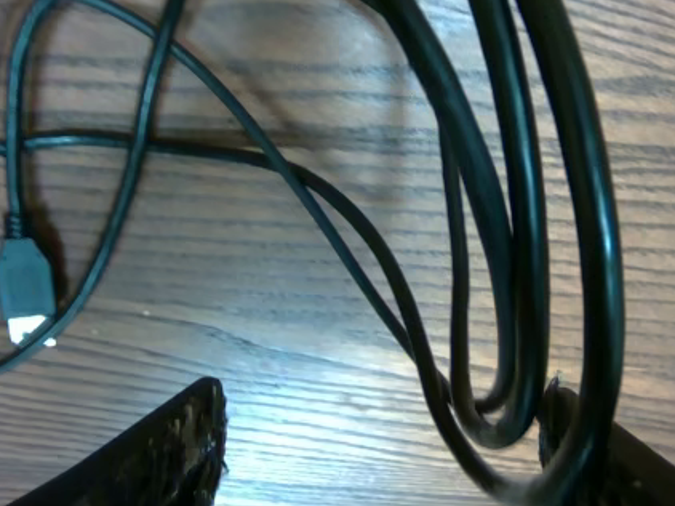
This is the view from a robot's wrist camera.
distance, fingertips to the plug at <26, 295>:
14.1 centimetres.
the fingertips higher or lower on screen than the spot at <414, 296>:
Lower.
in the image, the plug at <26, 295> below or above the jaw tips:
Above.
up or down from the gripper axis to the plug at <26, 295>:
Down.
